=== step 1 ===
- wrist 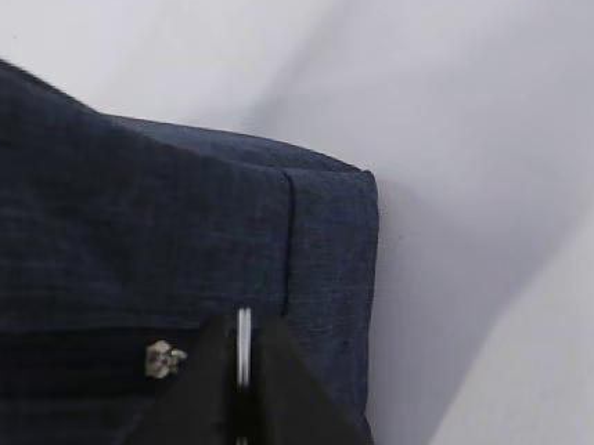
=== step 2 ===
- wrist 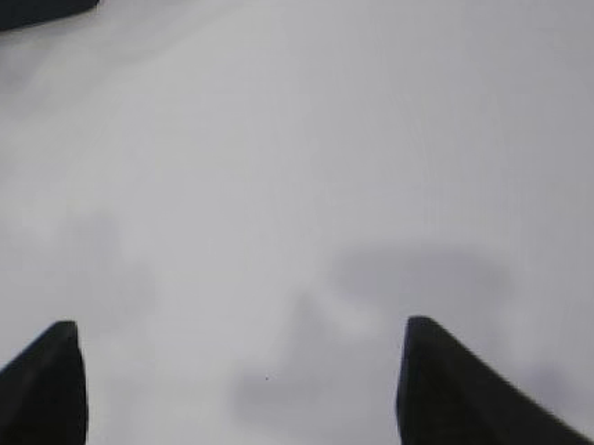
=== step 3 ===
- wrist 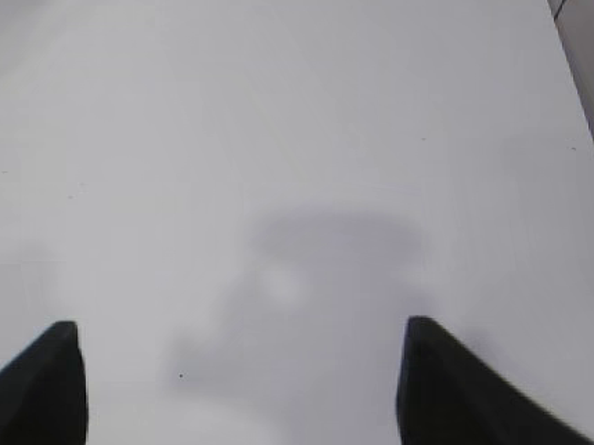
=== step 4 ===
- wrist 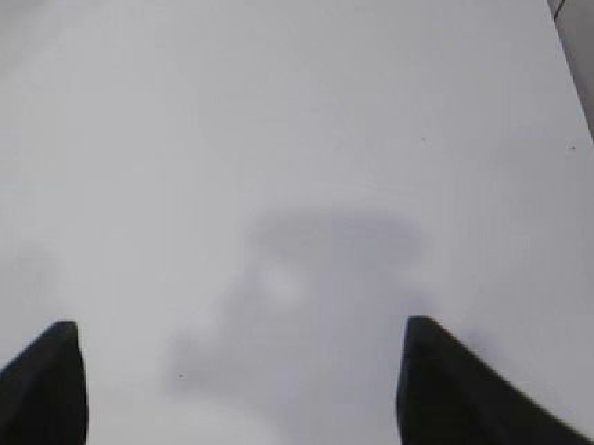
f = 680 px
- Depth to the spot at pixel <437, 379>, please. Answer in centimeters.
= 10.3
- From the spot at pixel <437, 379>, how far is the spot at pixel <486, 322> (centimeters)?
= 32.1
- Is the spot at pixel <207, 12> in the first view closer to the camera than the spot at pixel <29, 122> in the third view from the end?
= Yes.
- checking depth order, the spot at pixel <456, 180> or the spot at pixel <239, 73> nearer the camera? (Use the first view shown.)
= spot at pixel <456, 180>
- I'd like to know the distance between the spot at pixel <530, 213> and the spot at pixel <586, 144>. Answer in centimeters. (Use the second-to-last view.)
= 8.4
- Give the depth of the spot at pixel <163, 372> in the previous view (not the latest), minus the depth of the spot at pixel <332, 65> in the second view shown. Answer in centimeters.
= -16.1
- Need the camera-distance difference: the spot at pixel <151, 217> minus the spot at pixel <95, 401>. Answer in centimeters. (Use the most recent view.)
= 7.2
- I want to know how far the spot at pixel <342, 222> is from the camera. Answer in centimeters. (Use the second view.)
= 44.0
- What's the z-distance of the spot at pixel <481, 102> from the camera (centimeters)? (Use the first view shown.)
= 25.3
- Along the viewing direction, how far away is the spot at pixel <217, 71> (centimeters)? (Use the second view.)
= 51.1
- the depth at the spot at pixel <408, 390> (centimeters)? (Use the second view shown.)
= 11.7
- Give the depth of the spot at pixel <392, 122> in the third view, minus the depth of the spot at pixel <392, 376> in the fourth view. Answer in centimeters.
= 11.5
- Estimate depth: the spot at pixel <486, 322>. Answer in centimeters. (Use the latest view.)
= 40.9
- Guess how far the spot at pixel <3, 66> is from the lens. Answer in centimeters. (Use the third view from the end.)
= 49.0
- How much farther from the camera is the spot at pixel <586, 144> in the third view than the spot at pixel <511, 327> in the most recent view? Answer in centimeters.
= 9.4
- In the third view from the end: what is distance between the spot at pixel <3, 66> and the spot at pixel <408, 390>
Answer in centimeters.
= 46.3
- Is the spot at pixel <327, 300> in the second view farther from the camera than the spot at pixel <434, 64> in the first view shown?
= Yes.
